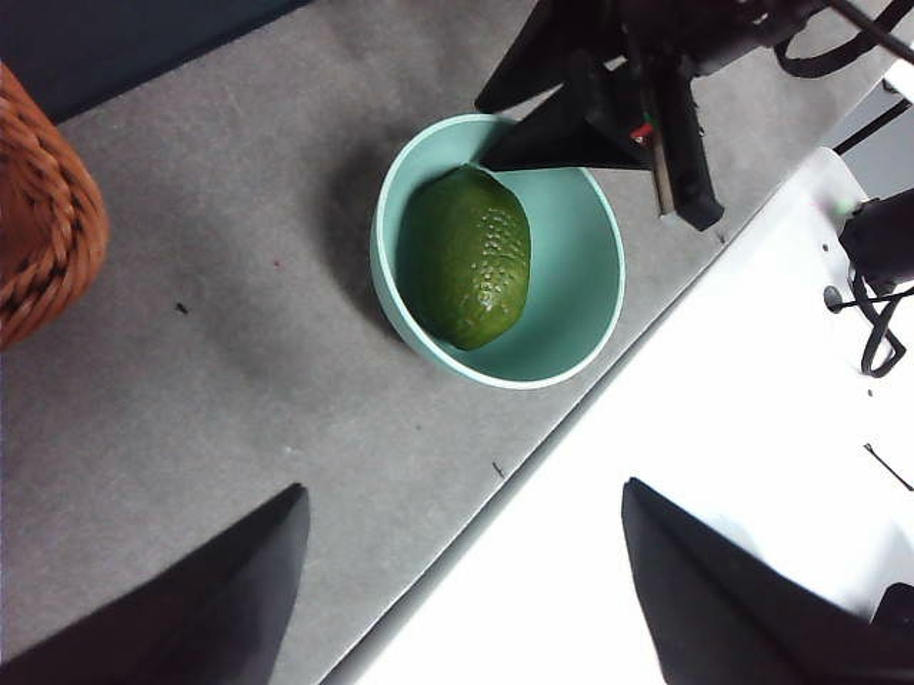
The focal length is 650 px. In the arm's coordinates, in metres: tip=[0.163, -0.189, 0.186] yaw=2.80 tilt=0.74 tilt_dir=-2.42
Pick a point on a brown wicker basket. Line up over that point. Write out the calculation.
Brown wicker basket: at (52, 210)
Where the gripper would land: (307, 515)
Offset right in the image ≈ -0.094 m
Offset up in the image ≈ 0.086 m
Image right, in the arm's axes = (cos(yaw), sin(yaw)) = (cos(2.80), sin(2.80)) = (-0.942, 0.335)
Image up, in the arm's axes = (-sin(yaw), cos(yaw)) = (-0.335, -0.942)
Move = offset right × image right + offset up × image up = -0.094 × (-0.942, 0.335) + 0.086 × (-0.335, -0.942) = (0.060, -0.113) m
Goal = tip + move = (0.163, -0.189) + (0.060, -0.113) = (0.223, -0.302) m
Length of the move = √(0.060² + (-0.113)²) = 0.128 m
Already lined up (within 0.02 m)? 0.128 ≥ 0.02, so no
